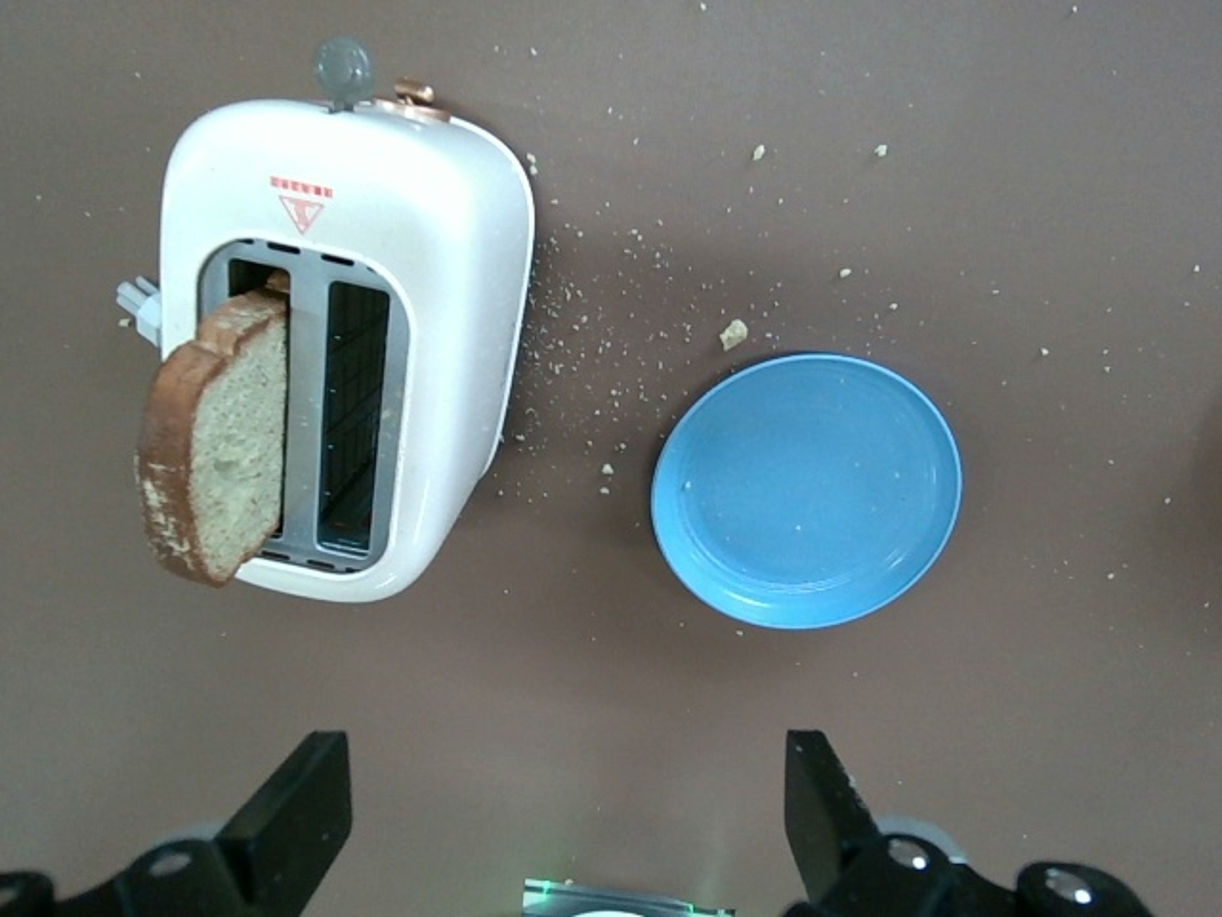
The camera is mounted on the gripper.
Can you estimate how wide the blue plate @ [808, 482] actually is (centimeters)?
Best guess: 19.8cm.

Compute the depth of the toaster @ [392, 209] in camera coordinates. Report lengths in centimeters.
The camera is 28.3cm from the toaster @ [392, 209].

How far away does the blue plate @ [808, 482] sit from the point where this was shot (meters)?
The blue plate @ [808, 482] sits about 0.493m away.

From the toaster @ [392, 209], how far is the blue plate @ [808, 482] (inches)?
About 12.5in apart.

